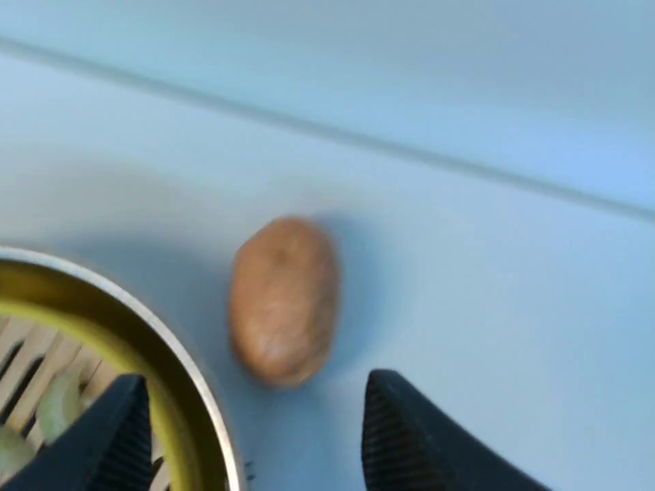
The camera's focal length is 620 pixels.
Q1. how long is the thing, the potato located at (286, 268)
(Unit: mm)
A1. Roughly 101 millimeters

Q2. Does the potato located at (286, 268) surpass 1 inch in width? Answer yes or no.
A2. Yes

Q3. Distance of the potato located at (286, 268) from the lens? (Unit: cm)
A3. Roughly 34.3 centimeters

